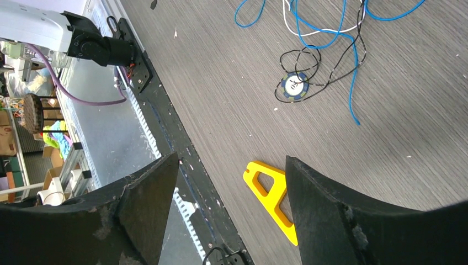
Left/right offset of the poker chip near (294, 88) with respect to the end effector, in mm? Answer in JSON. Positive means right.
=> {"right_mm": 85}
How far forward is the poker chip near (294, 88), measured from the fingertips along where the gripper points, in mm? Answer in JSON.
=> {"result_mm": 178}
